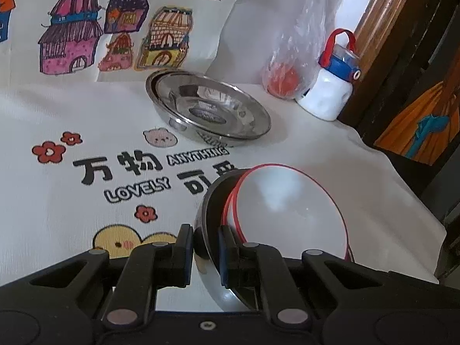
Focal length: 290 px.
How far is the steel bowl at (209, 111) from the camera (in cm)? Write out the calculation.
Real size: about 16.2 cm
Edges: (146, 88), (267, 132)
Size in the image = sqrt((267 - 146)^2 + (132 - 88)^2) = 129 px
Depth = focal length * real size / size in the image = 290 * 16.2 / 129 = 36.4 cm
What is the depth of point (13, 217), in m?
0.180
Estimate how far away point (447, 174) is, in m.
1.309
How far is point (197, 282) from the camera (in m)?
0.206
